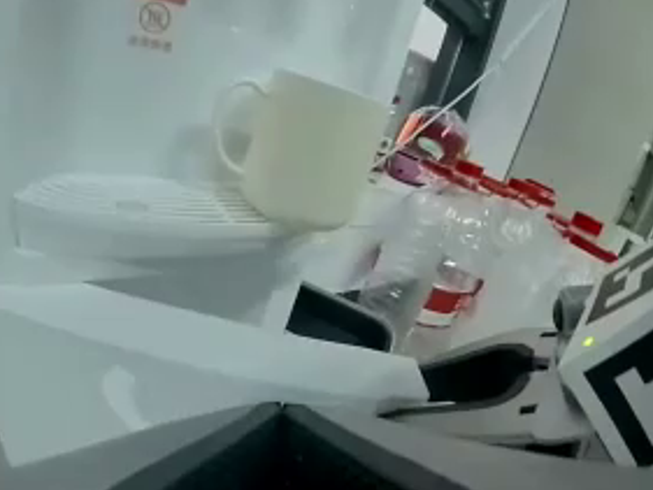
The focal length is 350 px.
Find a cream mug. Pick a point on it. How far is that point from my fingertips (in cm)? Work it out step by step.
Where the fingertips would meet: pixel (305, 400), depth: about 11.0 cm
Cream mug: pixel (317, 133), depth: about 19.8 cm
Forward = object depth - fingertip depth = 19.8 - 11.0 = 8.8 cm
Right of the fingertips: about 1.3 cm
Down from the fingertips: about -11.5 cm
Total distance = sqrt(forward^2 + right^2 + down^2) = sqrt(8.8^2 + 1.3^2 + (-11.5)^2) = 14.5 cm
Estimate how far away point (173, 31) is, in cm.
19.3
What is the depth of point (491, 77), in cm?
114.7
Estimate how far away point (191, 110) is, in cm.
22.3
